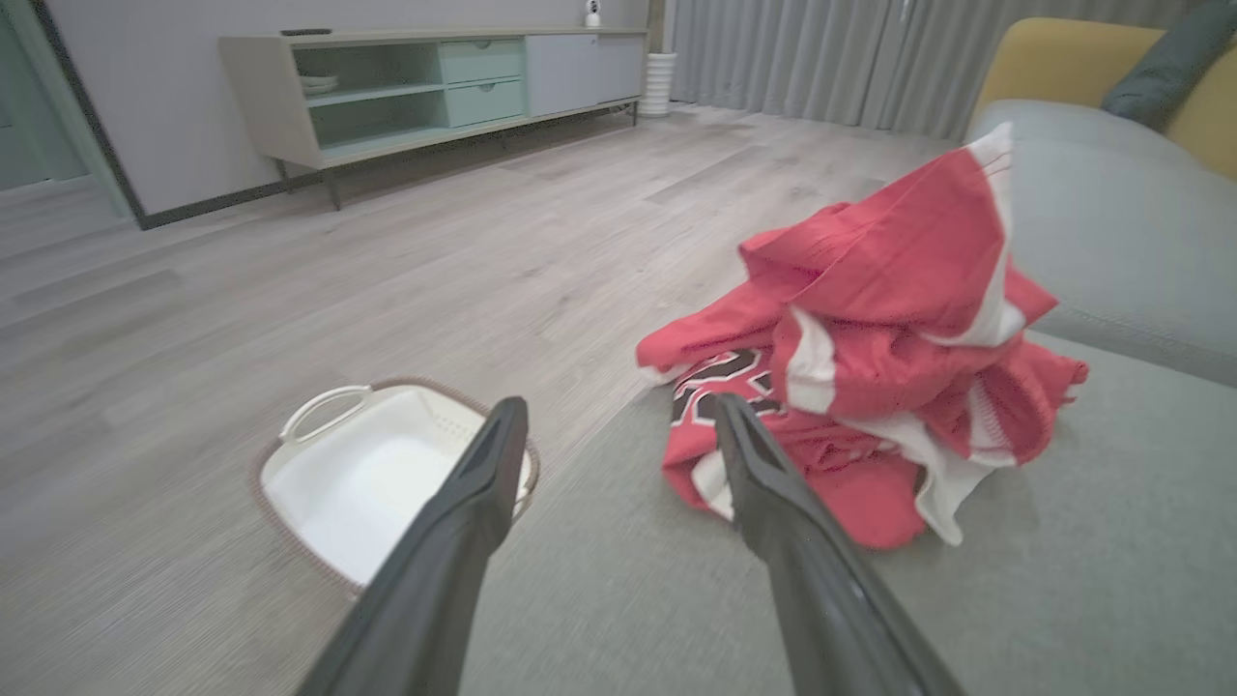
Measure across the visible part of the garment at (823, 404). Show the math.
Physical span ≈ 18.6 cm
Opposite edges: (665, 477), (1056, 299)
Span in pixels = √((1056 − 665)² + (477 − 299)²) = 430 px
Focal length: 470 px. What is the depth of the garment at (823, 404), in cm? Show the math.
Depth = focal length × physical span ÷ span in pixels = 470 × 18.6 ÷ 430 = 20.3 cm
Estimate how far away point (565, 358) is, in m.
0.963
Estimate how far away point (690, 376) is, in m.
0.291
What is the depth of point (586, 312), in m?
1.109
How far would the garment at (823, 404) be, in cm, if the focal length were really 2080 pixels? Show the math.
Depth = focal length × physical span ÷ span in pixels = 2080 × 18.6 ÷ 430 = 90.0 cm
